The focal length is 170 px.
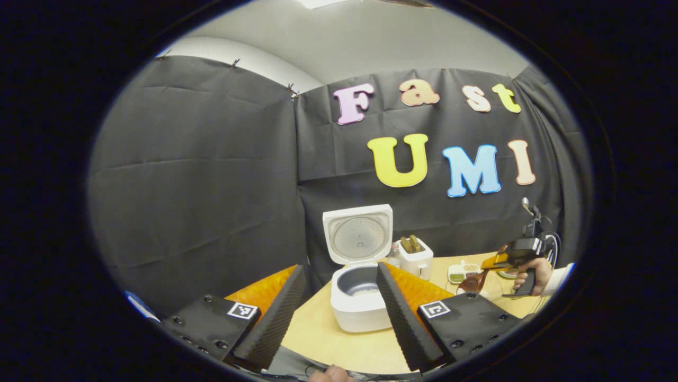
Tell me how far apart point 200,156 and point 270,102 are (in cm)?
72.8

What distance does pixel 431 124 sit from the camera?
83.5 centimetres

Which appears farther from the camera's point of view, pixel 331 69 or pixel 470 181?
pixel 331 69

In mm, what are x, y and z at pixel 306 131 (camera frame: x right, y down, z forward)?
(-254, -543, 1209)

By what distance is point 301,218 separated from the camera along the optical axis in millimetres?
1168

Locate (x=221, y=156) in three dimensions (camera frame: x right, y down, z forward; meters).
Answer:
(-0.608, -0.219, 0.696)

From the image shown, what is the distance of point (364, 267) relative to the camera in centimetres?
62.4

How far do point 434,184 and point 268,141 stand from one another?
3.527 feet

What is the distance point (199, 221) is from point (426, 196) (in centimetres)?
119.5

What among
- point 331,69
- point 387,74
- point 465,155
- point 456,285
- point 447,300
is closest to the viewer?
point 447,300

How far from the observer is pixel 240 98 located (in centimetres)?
78.4

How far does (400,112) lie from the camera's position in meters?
0.91

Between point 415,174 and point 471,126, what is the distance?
0.53 metres

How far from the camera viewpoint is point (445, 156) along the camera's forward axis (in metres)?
0.82

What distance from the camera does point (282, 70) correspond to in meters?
1.84

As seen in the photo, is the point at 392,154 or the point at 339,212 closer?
the point at 339,212

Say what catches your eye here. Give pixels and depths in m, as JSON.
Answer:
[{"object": "white rice cooker", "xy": [360, 307], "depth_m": 0.350}]

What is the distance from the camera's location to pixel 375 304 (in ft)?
1.16
